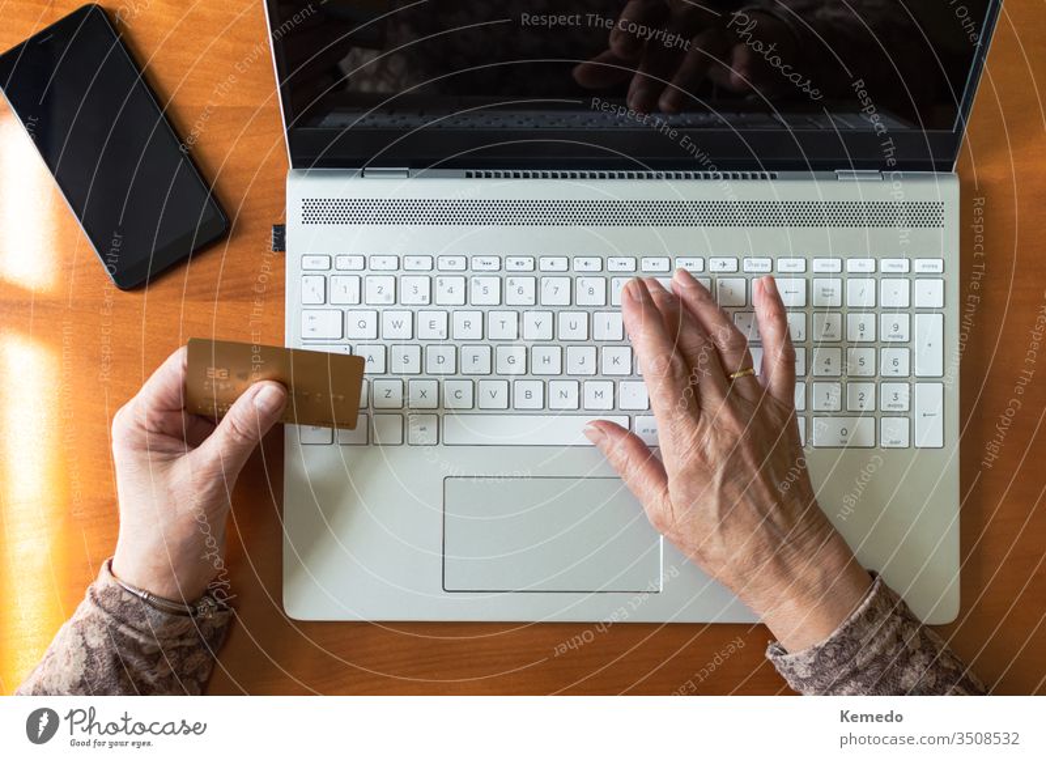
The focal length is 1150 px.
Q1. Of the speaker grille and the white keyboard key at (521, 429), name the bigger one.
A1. The speaker grille

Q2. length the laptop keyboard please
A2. Approximately 33.2 centimetres

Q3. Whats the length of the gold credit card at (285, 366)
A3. Approximately 8.8 centimetres

